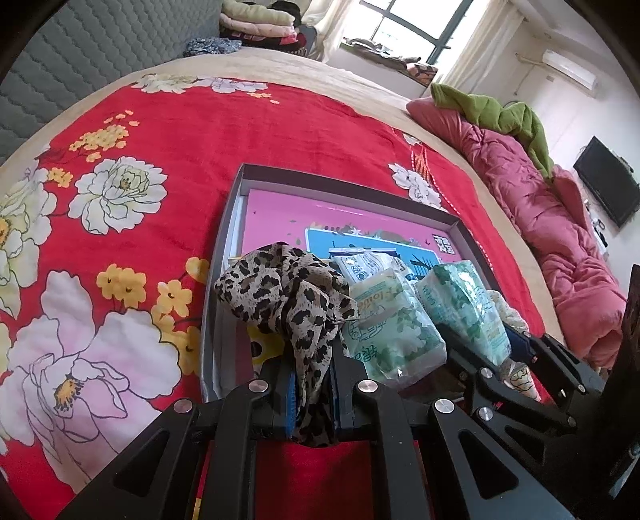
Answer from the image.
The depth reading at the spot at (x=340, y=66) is 1902 mm.
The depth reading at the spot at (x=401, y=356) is 111 mm.
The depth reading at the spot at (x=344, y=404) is 73 mm.
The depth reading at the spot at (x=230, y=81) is 382 mm.
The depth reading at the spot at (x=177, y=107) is 275 mm.
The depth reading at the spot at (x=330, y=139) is 354 mm.
